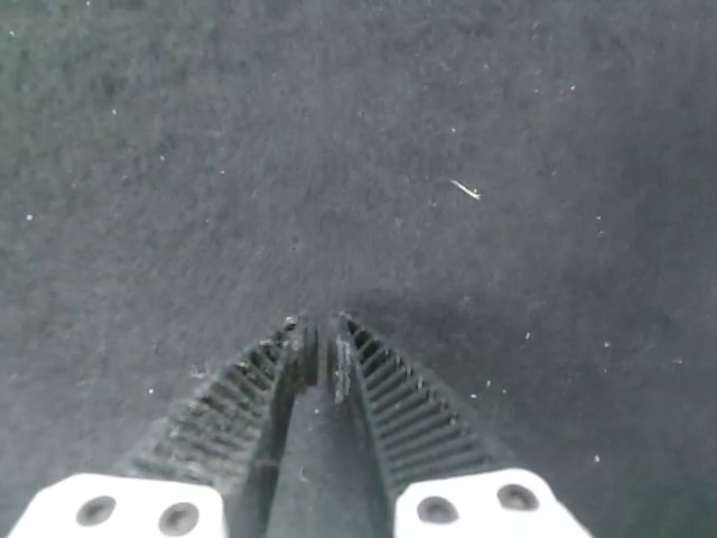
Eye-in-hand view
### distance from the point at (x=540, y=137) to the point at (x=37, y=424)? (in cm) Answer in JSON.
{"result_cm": 16.3}

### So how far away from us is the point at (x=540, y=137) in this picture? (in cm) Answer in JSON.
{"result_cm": 14.9}

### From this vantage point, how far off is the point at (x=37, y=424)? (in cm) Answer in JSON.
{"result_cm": 14.0}

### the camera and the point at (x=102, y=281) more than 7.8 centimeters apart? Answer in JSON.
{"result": true}

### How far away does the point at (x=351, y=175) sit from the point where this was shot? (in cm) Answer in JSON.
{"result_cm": 14.7}

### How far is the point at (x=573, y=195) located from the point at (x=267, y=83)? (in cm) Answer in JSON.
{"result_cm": 9.5}

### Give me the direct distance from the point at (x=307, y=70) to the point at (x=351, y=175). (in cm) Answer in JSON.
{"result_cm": 3.4}

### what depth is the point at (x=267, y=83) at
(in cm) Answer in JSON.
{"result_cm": 14.8}

